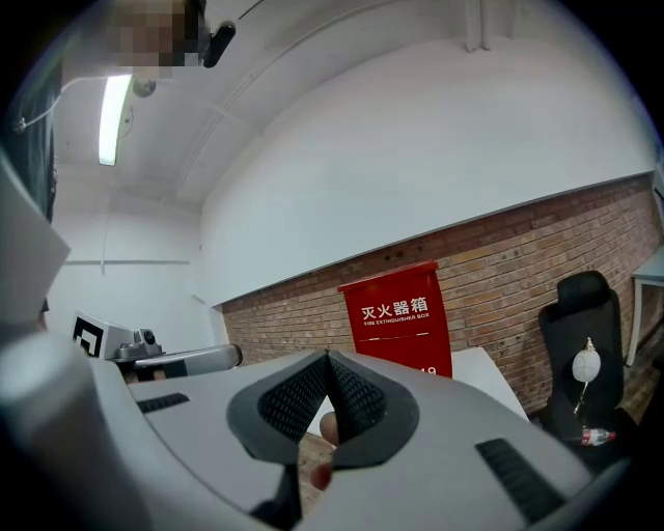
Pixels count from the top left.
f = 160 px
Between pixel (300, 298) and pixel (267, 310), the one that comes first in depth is pixel (300, 298).
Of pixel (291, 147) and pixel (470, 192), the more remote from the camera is pixel (291, 147).
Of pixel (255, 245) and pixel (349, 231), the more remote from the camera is pixel (255, 245).
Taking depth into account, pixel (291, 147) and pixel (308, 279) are 1128 millimeters apart.
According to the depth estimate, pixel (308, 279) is 1187 millimeters from the camera.
